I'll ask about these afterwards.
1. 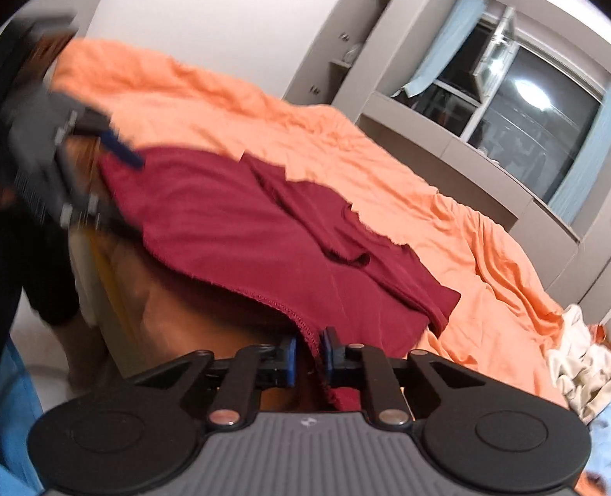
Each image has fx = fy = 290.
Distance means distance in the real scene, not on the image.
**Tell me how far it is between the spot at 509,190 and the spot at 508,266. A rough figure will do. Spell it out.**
forty-one inches

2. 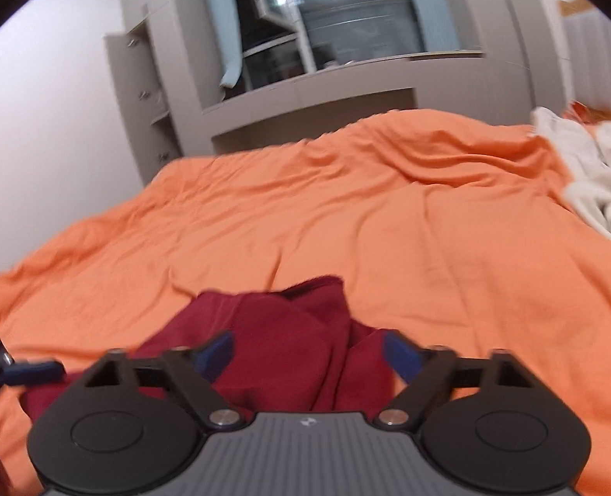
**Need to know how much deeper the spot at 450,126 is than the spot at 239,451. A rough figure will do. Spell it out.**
twenty-two inches

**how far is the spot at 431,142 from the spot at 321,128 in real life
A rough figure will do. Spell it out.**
fifty inches

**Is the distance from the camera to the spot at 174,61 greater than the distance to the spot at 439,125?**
yes

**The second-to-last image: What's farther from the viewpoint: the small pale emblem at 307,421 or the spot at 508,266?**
the spot at 508,266

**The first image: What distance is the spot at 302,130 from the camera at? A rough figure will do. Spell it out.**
forty-eight inches

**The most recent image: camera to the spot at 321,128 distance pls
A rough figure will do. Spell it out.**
sixty-nine inches

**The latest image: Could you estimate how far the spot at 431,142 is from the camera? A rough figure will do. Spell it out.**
twenty-four inches

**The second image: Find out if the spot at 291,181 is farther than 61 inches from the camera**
no

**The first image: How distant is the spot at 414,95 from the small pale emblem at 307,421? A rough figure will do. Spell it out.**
ninety-three inches

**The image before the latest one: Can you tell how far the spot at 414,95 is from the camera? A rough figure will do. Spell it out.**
seventy-five inches

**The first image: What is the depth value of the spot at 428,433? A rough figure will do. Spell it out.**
two inches

